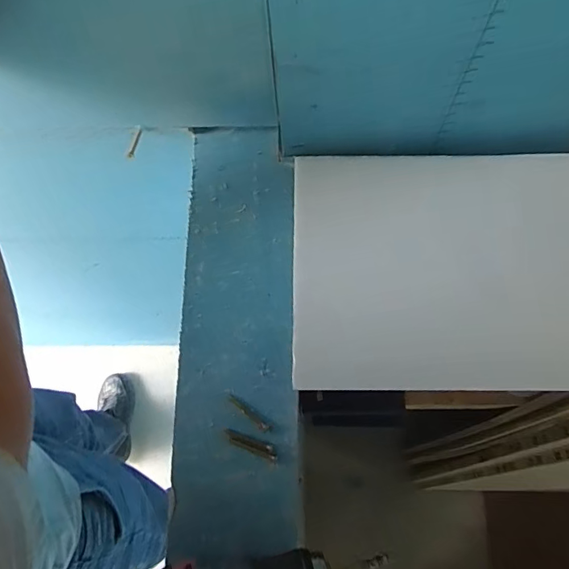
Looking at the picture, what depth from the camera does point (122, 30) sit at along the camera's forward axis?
11.98 inches

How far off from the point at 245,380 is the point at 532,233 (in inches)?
10.03

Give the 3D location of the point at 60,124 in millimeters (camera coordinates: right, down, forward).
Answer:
(-191, -136, 387)

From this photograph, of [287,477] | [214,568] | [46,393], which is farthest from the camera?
[46,393]

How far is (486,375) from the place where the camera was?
31.0 centimetres

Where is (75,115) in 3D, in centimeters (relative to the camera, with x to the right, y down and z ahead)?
(-17.3, -14.0, 37.5)

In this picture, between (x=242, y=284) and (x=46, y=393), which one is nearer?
(x=242, y=284)

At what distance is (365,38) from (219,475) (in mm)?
305

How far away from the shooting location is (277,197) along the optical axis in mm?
372

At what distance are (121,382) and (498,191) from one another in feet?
4.123

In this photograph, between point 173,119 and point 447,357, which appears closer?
point 447,357

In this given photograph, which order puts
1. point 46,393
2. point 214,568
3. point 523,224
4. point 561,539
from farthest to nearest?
point 561,539 → point 46,393 → point 523,224 → point 214,568

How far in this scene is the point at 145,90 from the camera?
0.349m

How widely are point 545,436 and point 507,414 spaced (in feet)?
0.226

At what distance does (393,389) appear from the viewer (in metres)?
0.312

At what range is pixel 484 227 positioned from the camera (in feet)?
1.160

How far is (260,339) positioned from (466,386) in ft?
0.512

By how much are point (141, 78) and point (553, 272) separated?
0.348 meters

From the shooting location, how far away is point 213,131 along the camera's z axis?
1.299 feet

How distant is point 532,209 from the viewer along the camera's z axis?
344 millimetres

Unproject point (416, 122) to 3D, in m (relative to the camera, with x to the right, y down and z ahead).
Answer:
(0.102, -0.124, 0.338)

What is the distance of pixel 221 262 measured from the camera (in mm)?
355

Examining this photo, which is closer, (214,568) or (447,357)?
(214,568)
